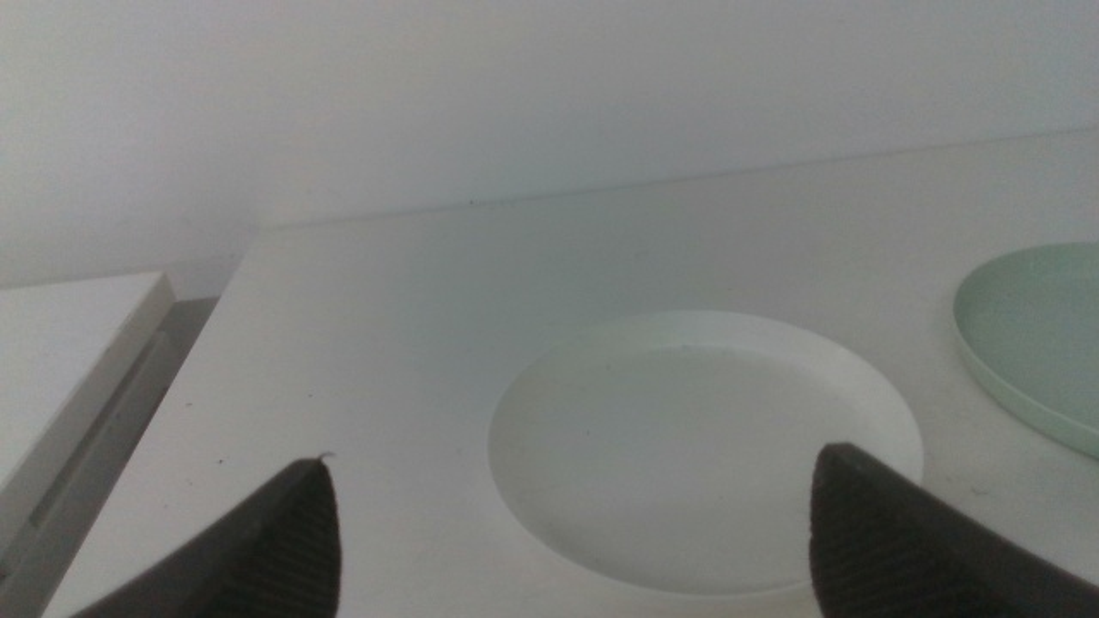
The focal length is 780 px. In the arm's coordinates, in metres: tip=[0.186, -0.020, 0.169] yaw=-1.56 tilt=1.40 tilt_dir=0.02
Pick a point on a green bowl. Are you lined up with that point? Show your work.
Green bowl: at (1039, 335)
Spot straight below the gripper: below the picture
Error right in the picture: about 0.234 m
Error up in the picture: about 0.237 m
Picture right, in the arm's axes = (cos(yaw), sin(yaw)) = (cos(-1.56), sin(-1.56)) = (0.011, -1.000)
Picture up, in the arm's axes = (-sin(yaw), cos(yaw)) = (1.000, 0.011)
Move = error right * picture right + error up * picture up = 0.234 * (0.011, -1.000) + 0.237 * (1.000, 0.011) = (0.240, -0.231) m
Goal = tip + move = (0.186, -0.020) + (0.240, -0.231) = (0.426, -0.251) m
Distance to move = sqrt(0.240^2 + (-0.231)^2) = 0.333 m
Lined up (within 0.02 m)? 0.333 >= 0.02, so no
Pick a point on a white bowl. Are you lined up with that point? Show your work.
White bowl: at (704, 448)
Spot straight below the gripper: below the picture
Error right in the picture: about 0.054 m
Error up in the picture: about 0.176 m
Picture right, in the arm's axes = (cos(yaw), sin(yaw)) = (cos(-1.56), sin(-1.56)) = (0.011, -1.000)
Picture up, in the arm's axes = (-sin(yaw), cos(yaw)) = (1.000, 0.011)
Move = error right * picture right + error up * picture up = 0.054 * (0.011, -1.000) + 0.176 * (1.000, 0.011) = (0.177, -0.052) m
Goal = tip + move = (0.186, -0.020) + (0.177, -0.052) = (0.363, -0.072) m
Distance to move = sqrt(0.177^2 + (-0.052)^2) = 0.184 m
Lined up (within 0.02 m)? 0.184 >= 0.02, so no
